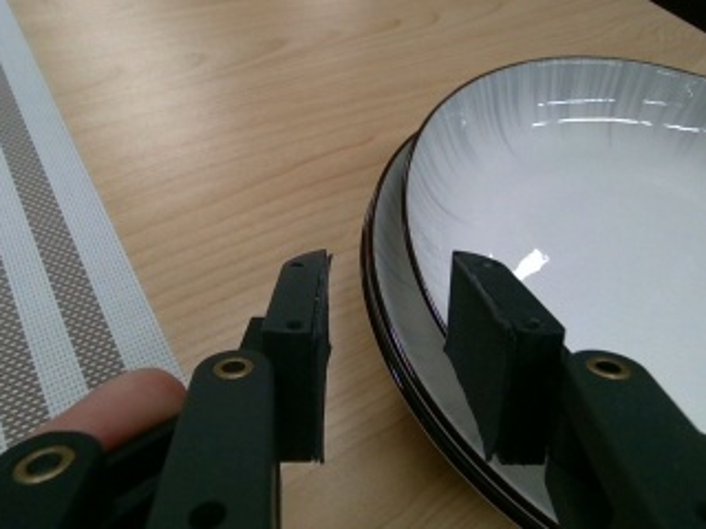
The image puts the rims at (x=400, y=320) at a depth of 0.11 m.
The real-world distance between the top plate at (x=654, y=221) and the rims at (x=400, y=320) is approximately 0.15 m.
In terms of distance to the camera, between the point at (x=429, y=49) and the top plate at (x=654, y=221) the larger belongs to the point at (x=429, y=49).
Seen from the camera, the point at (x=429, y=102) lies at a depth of 0.26 m.
